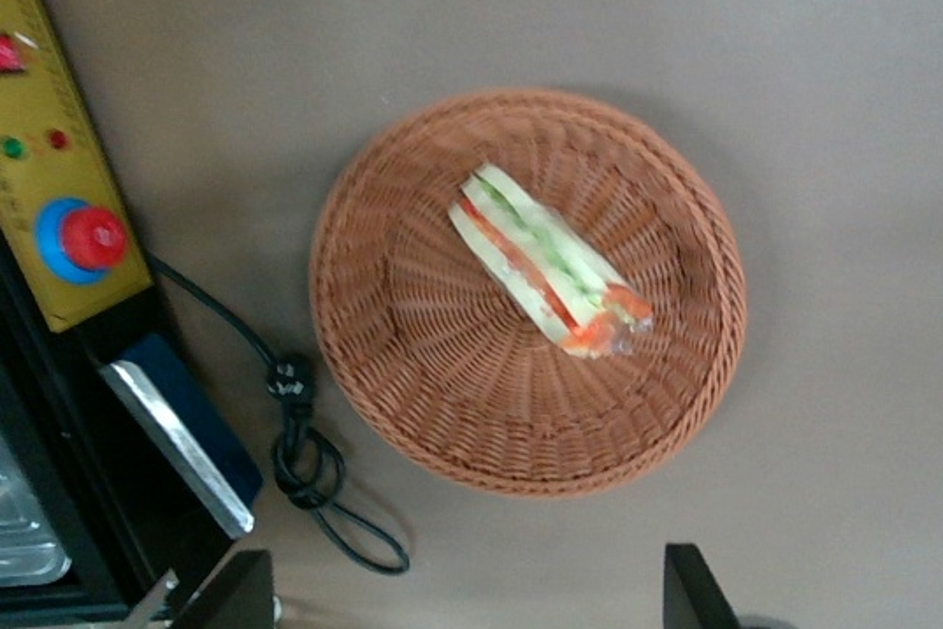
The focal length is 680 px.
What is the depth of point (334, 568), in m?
0.623
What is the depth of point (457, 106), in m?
0.415
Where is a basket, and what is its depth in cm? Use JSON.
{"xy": [406, 378], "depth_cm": 52.0}
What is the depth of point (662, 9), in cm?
42.8
